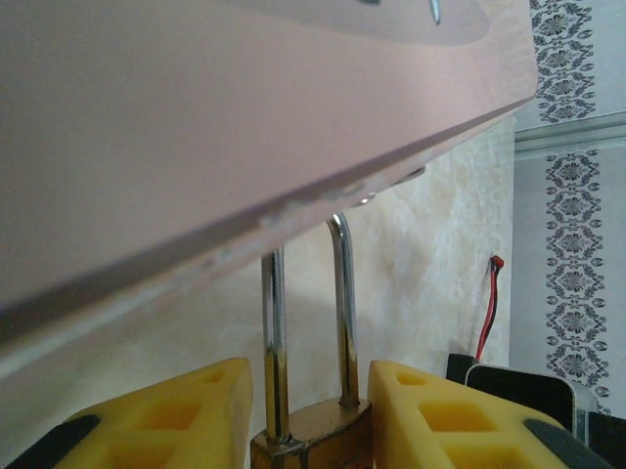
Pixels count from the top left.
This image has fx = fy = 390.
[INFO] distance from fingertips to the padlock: 0.021 m.
